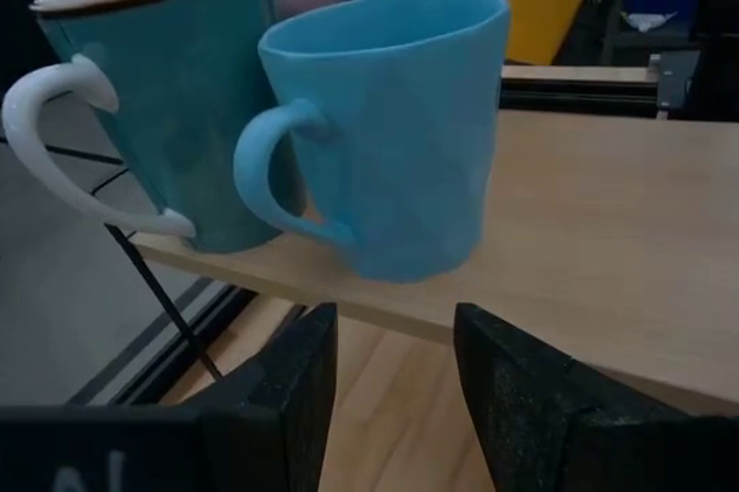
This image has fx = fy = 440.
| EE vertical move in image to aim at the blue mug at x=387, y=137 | up |
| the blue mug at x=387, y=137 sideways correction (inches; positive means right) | -0.1 |
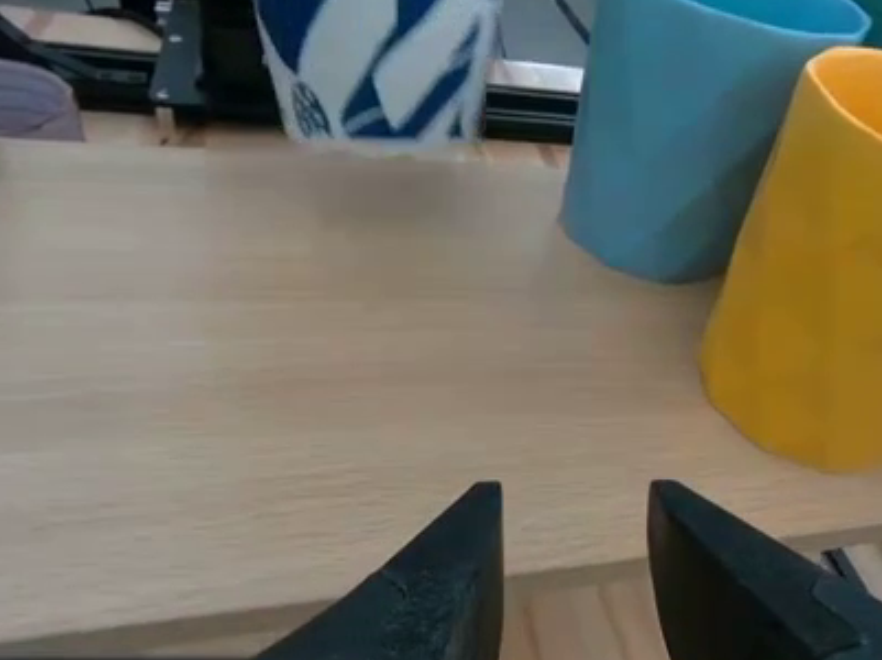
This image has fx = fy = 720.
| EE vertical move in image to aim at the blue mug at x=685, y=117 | up |
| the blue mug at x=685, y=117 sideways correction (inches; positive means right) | +1.7 |
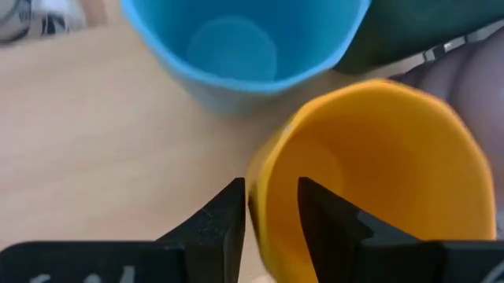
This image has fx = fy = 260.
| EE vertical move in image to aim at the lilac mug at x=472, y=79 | up |
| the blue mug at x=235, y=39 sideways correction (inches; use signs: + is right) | -0.8 |
